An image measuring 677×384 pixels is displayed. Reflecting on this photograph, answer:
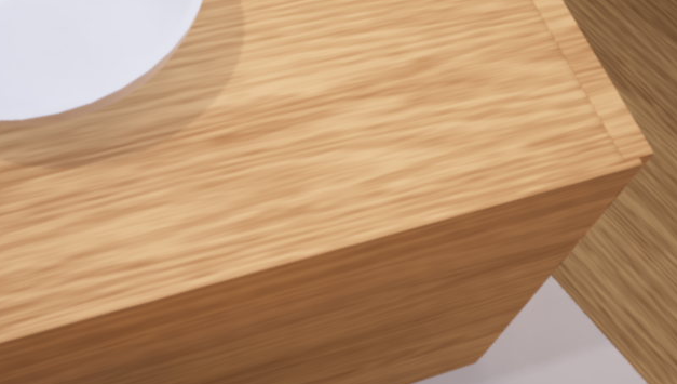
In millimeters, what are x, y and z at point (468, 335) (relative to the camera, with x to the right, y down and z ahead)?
(96, 106, 509)

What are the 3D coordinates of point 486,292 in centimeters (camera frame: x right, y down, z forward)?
(8.9, 6.1, 41.3)

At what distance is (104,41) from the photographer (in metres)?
0.316

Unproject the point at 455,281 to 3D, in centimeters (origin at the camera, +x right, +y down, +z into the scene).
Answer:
(6.3, 4.9, 37.1)

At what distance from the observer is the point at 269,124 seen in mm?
303

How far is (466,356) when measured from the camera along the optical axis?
1.915 feet

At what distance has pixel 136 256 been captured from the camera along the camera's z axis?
27.3cm

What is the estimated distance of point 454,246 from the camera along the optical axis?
31.8 centimetres

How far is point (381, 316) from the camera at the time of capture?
0.387 m

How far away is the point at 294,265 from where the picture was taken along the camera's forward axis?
27.8cm

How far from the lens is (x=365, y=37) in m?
0.327

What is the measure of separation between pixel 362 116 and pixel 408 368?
0.302 meters

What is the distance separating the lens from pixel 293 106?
0.308 meters
